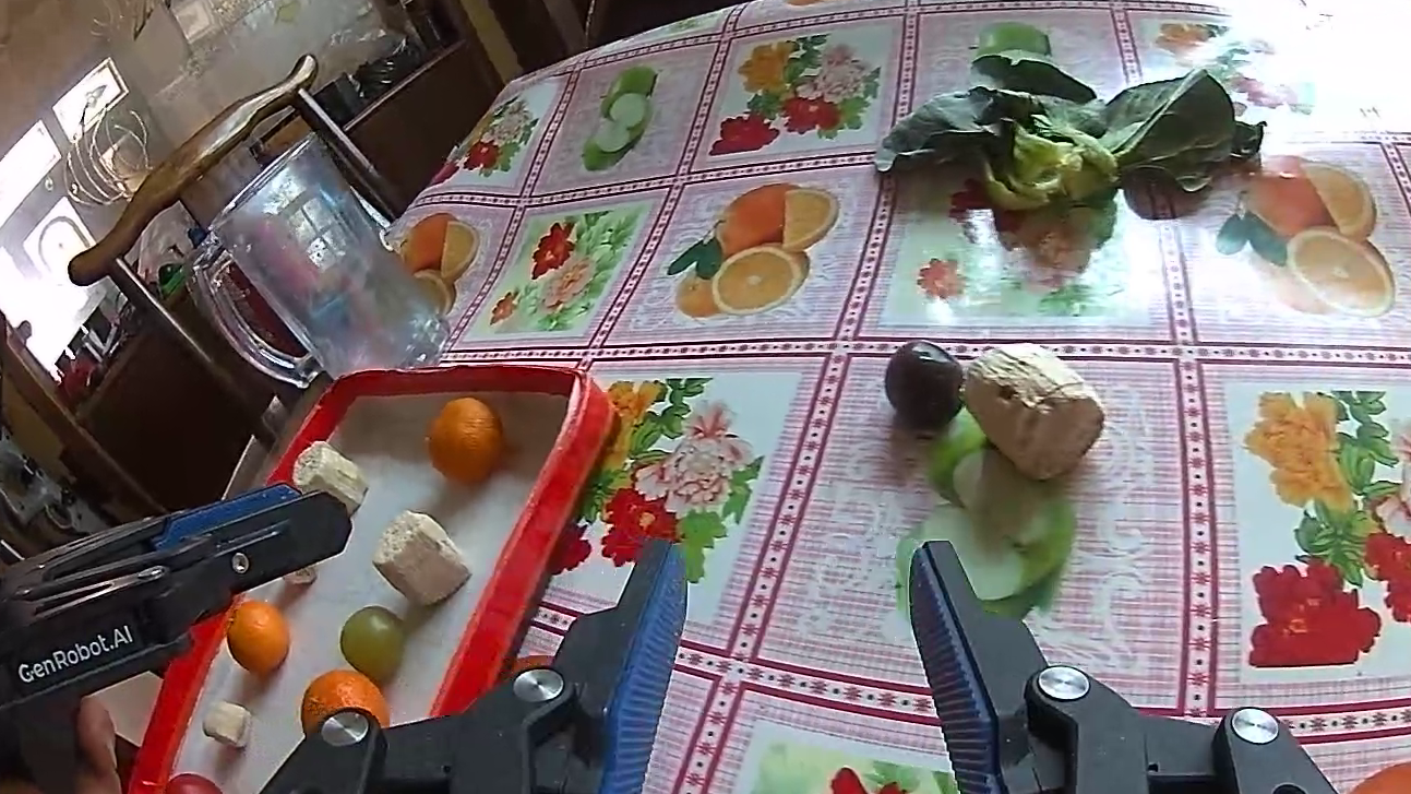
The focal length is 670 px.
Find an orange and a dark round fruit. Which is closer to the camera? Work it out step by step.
Orange: pixel (467, 442), depth ≈ 24.7 cm
Dark round fruit: pixel (922, 378), depth ≈ 20.2 cm
Compare the depths: 20.2 < 24.7
Closer to the camera: dark round fruit
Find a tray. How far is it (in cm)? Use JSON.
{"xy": [377, 417], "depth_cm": 31.2}
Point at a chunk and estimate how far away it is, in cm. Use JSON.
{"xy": [419, 560], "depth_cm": 20.9}
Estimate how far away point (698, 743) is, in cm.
16.3
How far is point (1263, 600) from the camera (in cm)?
13.7
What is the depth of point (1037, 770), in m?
0.07
